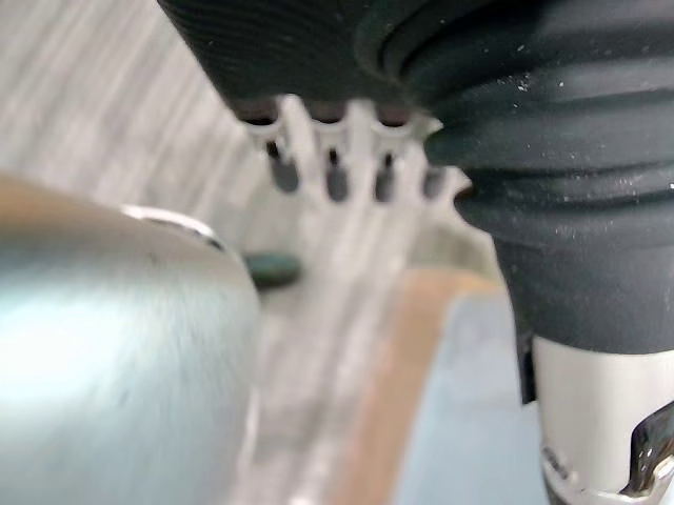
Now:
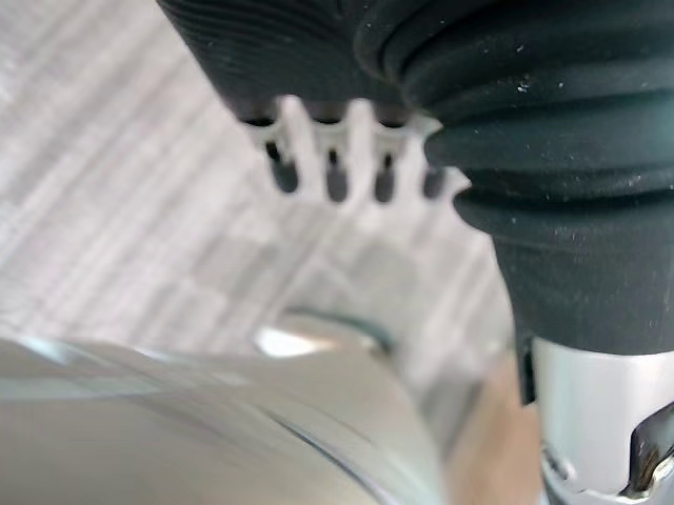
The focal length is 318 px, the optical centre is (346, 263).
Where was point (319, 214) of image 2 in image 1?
[196, 169]
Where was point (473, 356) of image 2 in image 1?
[365, 279]
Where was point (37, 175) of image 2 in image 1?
out of view
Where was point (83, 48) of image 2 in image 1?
out of view
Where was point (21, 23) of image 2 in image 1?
out of view
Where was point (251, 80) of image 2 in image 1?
on the gripper
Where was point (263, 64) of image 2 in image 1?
on the gripper
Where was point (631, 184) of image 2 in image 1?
on the gripper
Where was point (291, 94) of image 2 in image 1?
on the gripper
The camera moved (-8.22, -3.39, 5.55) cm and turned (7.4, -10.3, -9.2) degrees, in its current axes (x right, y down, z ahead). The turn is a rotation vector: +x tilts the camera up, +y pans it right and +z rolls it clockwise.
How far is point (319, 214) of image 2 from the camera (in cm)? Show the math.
Match in image 1: (196, 169)
Lens distortion: small
Without the rotation = (196, 169) rotated by (-7.4, 10.3, 9.2) degrees = (276, 200)
Shift in x = 276 - 319 = -43 px
Pixels from centre = 276 - 346 = -70 px
Depth = (focal length · move right - pixels from centre · move ahead) / shift = (318 · (-8.22) - (-70) · 5.55) / (-43) = (-2613.96 - (-388.5)) / (-43) = -2225.46 / (-43) = 51.8 cm
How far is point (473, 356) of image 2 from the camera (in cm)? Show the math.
Match in image 1: (365, 279)
Lens distortion: small
Without the rotation = (365, 279) rotated by (-7.4, 10.3, 9.2) degrees = (418, 329)
Shift in x = 418 - 473 = -55 px
Pixels from centre = 418 - 346 = 72 px
Depth = (focal length · move right - pixels from centre · move ahead) / shift = (318 · (-8.22) - 72 · 5.55) / (-55) = (-2613.96 - 399.6) / (-55) = -3013.56 / (-55) = 54.8 cm
